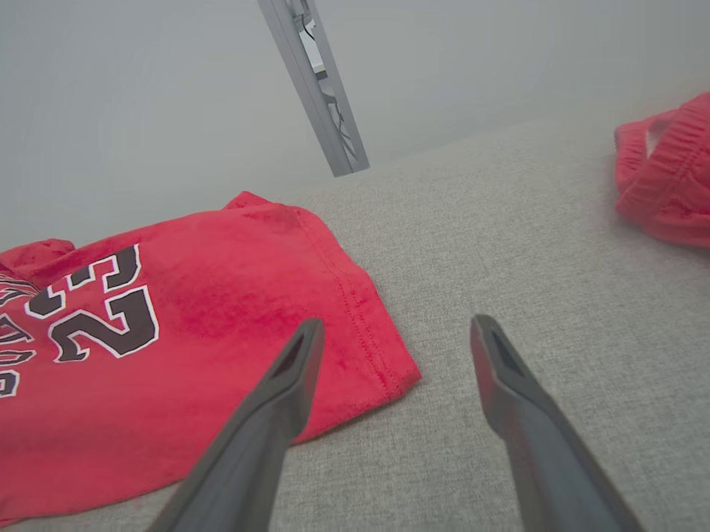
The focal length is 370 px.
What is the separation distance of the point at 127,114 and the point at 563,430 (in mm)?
739

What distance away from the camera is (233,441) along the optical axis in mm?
71

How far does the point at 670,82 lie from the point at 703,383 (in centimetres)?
60.1

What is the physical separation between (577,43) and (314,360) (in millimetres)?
620

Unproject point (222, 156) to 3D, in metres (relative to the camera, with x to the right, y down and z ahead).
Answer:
(-0.222, -0.184, 0.655)

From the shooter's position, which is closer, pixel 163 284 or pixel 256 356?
pixel 256 356

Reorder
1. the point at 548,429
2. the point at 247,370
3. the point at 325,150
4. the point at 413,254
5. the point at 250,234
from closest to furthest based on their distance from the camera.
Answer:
1. the point at 548,429
2. the point at 247,370
3. the point at 413,254
4. the point at 250,234
5. the point at 325,150

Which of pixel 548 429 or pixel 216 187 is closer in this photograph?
pixel 548 429

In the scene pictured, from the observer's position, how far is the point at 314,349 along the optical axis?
98 mm

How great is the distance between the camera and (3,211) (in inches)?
28.90

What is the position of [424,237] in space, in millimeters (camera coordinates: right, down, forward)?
(47, -19, 244)

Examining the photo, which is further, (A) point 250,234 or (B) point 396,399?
(A) point 250,234

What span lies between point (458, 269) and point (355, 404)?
0.099 m

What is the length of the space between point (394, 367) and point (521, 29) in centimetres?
54.8

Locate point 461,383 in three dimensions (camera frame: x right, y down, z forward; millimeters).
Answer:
(48, 53, 157)

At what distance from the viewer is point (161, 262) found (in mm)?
272

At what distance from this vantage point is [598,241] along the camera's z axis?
18.9 centimetres

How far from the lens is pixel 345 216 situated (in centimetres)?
30.4

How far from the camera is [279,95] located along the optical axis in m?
0.596

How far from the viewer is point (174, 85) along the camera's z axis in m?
0.596

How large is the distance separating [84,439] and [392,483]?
16.5 centimetres

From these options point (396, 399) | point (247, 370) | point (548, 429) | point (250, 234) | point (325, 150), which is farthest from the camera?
point (325, 150)

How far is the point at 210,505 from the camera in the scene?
60 millimetres
